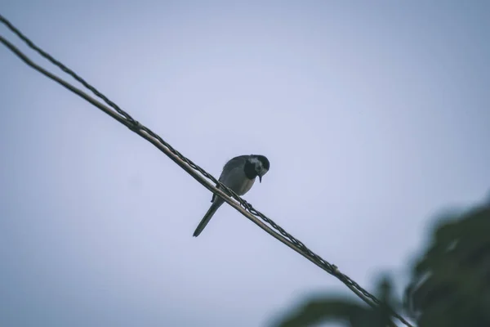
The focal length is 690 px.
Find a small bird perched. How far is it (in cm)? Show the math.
Location: (236, 181)
Endpoints: (193, 235), (260, 155)
Size in the image = sqrt((260 - 193)**2 + (235 - 155)**2) = 104 px
Actual size ~ 15.0 cm
Depth = focal length * actual size / size in the image = 690 * 15.0 / 104 = 99.5 cm
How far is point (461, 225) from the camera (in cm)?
43.6
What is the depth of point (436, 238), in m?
0.437
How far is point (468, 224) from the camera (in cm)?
43.6
